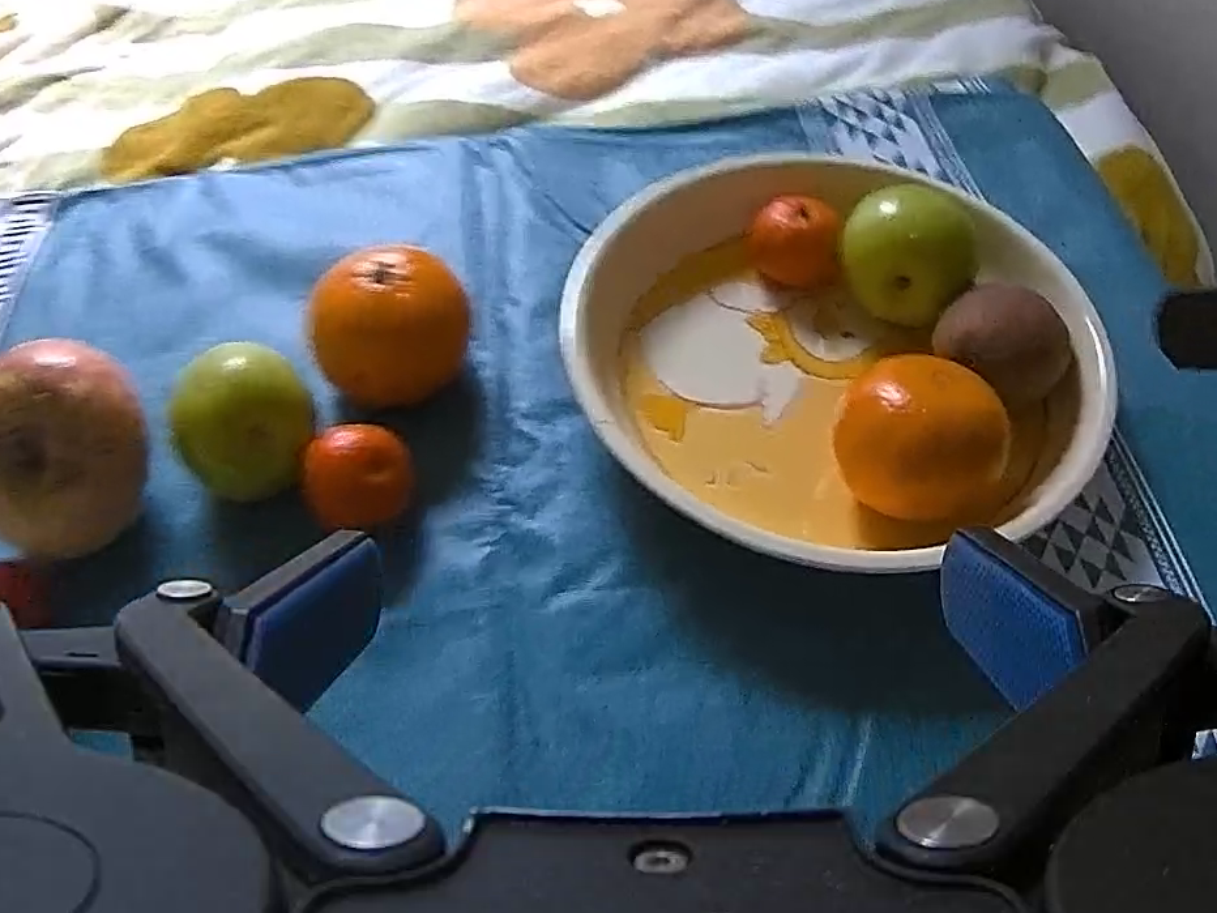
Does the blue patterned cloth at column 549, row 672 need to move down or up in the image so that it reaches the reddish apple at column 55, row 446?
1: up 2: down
1

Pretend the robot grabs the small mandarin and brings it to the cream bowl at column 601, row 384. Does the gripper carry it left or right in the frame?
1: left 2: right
1

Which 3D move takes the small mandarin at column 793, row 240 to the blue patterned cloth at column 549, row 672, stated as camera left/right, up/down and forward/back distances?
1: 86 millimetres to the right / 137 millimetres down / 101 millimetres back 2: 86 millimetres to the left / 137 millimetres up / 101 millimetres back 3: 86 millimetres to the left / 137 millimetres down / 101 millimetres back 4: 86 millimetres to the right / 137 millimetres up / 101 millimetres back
3

